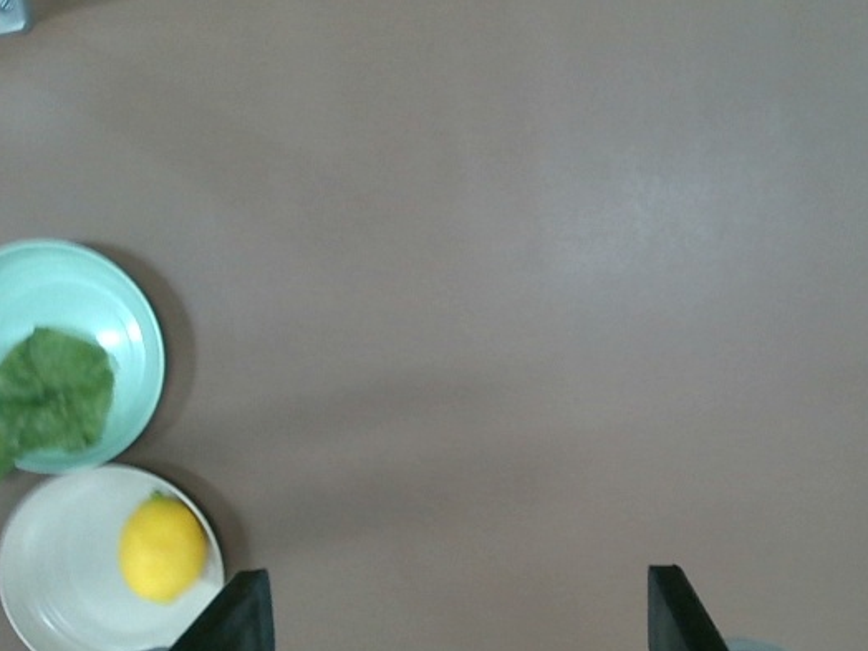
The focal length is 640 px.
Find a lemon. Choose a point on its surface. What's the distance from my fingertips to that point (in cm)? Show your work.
Where the fingertips would meet: at (462, 577), depth ≈ 16.4 cm
Lemon: at (163, 547), depth ≈ 52.2 cm
Forward = object depth − fingertip depth = 52.2 − 16.4 = 35.8 cm
Right of the fingertips ≈ -26.9 cm
Down from the fingertips ≈ 10.7 cm
Straight-line distance = √(forward² + right² + down²) = √(35.8² + (-26.9)² + 10.7²) = 46.0 cm
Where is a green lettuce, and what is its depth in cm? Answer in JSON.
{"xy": [53, 383], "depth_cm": 54.8}
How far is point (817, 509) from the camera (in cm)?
56.1
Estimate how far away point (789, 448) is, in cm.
55.7
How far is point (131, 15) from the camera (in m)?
0.544
